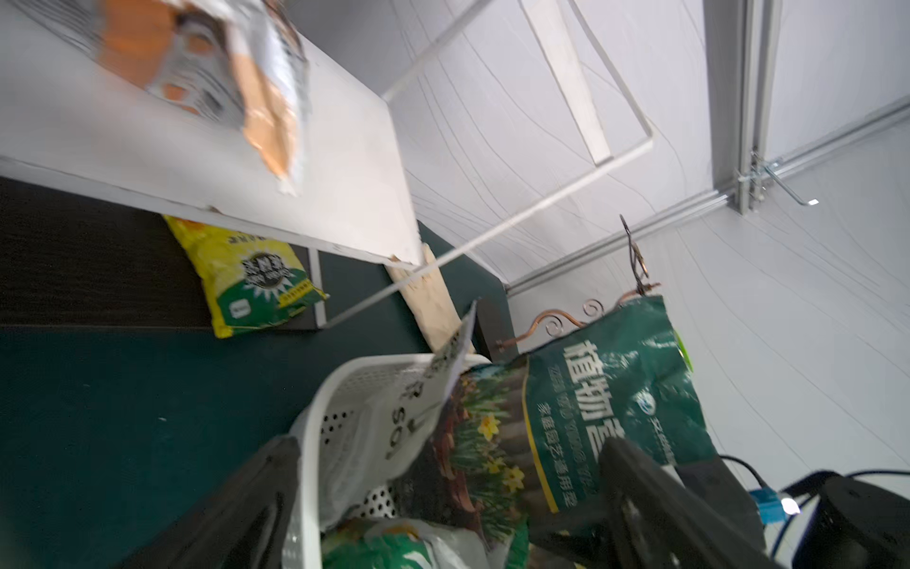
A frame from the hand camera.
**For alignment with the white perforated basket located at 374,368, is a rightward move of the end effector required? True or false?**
False.

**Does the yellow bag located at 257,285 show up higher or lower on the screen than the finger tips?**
Higher.

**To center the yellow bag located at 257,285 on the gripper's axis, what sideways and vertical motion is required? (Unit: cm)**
Left by 17.8 centimetres / down by 5.2 centimetres.

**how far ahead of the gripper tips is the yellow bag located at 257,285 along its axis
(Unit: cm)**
19.8 centimetres.

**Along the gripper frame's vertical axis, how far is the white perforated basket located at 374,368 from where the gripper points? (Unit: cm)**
Down by 13.4 centimetres.

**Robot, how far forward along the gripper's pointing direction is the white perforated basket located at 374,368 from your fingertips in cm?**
18.4 centimetres.

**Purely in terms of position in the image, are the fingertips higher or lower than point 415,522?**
Higher.

